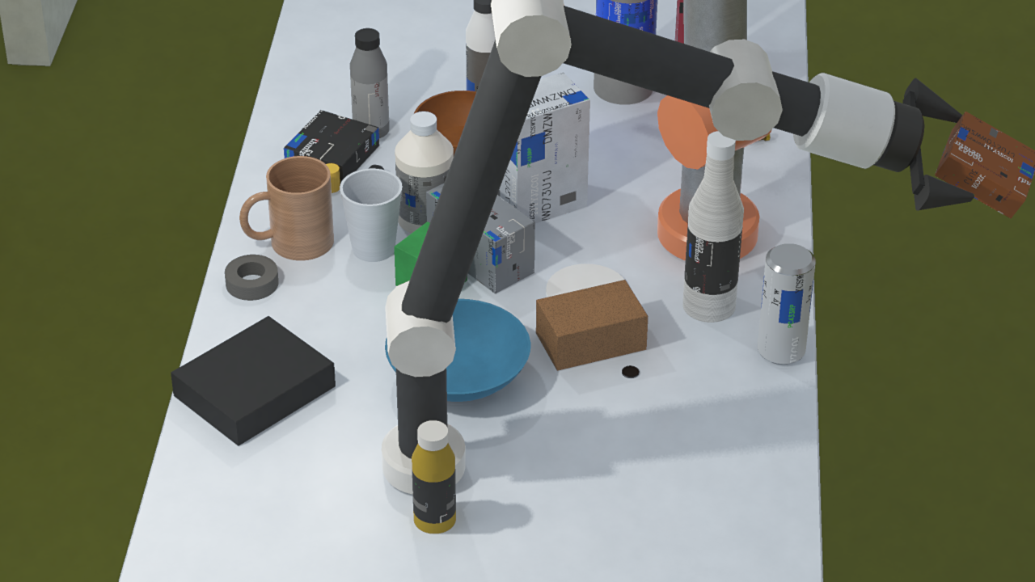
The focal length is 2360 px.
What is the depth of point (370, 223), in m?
2.676
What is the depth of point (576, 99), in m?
2.705
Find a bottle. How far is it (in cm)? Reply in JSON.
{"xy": [420, 167], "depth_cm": 269.8}
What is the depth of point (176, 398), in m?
2.538
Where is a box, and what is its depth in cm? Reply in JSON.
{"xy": [253, 380], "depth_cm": 251.0}
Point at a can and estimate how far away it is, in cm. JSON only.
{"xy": [786, 303], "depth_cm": 252.7}
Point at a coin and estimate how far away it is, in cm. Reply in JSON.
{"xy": [630, 372], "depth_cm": 257.3}
